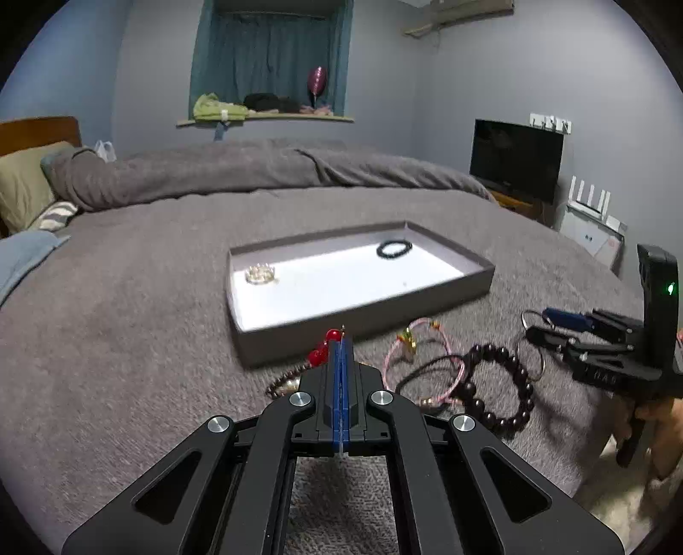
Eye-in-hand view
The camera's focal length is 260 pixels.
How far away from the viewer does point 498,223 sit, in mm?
605 mm
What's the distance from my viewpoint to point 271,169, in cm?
76.1 cm
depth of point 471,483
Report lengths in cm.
4.4 cm
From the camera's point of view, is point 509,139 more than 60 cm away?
Yes
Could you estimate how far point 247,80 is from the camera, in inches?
80.1 in
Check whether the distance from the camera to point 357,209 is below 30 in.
Yes
